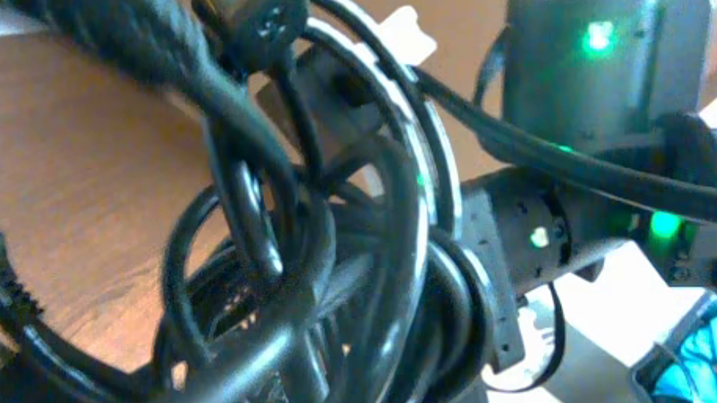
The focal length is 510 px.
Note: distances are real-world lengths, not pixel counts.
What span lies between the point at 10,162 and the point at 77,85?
0.240 m

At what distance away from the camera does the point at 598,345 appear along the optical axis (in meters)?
2.719

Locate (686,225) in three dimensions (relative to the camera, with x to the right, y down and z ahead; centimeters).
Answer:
(12.7, 0.9, 20.5)

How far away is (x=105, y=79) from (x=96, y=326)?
50.5cm

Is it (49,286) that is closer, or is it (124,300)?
(49,286)

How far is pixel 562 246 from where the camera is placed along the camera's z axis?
0.216 metres

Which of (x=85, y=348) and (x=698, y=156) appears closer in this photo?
(x=698, y=156)

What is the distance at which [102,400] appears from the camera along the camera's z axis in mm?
117

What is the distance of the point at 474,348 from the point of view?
0.469ft

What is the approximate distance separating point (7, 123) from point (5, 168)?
9.0 centimetres

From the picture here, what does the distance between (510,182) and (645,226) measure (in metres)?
0.063

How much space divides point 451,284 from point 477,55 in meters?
0.685

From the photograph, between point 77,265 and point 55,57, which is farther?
point 55,57

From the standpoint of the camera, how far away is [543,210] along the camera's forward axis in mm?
209

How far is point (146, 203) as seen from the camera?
0.657 meters

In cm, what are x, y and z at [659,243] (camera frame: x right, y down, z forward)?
(12.3, 1.8, 21.6)

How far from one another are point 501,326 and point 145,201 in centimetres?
59.1

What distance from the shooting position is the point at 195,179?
766 mm

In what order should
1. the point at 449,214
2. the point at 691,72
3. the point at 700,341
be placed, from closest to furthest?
the point at 449,214 → the point at 691,72 → the point at 700,341

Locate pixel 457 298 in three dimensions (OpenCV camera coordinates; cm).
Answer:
(2.7, 2.7, 14.0)

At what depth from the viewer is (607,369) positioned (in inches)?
107.79

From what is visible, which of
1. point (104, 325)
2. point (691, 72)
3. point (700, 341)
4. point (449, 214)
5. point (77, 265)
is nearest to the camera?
point (449, 214)

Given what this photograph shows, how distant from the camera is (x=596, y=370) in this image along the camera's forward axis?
2764 millimetres
